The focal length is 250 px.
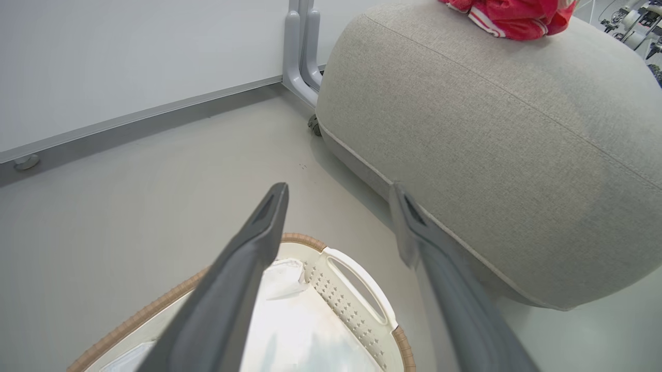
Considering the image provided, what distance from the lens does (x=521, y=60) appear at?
33.9 centimetres

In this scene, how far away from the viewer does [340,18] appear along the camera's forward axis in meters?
0.748

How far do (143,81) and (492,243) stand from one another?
0.727 metres

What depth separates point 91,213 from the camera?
1.526 feet

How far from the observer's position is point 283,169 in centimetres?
62.9

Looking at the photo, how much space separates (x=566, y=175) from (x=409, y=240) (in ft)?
1.087

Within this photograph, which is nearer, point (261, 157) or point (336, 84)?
point (336, 84)

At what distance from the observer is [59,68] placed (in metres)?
0.399

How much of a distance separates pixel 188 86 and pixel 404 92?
1.632 feet

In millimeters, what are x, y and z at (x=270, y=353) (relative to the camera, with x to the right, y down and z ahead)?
(-87, 216, 343)

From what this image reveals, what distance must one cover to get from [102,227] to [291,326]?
1.333ft

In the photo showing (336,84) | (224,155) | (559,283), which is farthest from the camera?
(224,155)

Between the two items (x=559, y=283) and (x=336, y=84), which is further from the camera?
(x=336, y=84)

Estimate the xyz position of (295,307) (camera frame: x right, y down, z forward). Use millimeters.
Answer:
(-58, 170, 386)

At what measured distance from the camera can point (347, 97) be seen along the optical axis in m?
0.469

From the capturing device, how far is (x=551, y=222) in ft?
1.043

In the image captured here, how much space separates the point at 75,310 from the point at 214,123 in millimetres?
499

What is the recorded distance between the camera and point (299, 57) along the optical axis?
740mm

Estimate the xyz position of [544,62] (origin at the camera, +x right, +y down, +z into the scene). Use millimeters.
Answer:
(299, -190, 339)

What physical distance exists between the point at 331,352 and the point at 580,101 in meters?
0.462

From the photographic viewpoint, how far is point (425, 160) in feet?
1.338

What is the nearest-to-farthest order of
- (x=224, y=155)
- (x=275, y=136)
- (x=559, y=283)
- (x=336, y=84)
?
(x=559, y=283)
(x=336, y=84)
(x=224, y=155)
(x=275, y=136)
